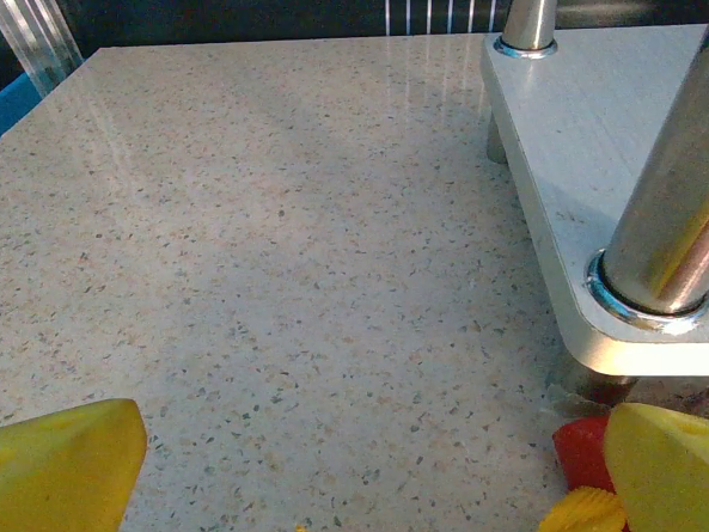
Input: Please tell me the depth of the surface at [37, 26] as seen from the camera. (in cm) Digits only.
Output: 41.7
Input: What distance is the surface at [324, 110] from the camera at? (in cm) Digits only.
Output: 32.9
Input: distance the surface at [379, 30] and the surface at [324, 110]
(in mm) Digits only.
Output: 144
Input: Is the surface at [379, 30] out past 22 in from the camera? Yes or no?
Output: No.
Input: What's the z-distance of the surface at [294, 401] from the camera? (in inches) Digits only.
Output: 7.0
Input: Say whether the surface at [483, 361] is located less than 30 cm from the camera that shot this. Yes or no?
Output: Yes.
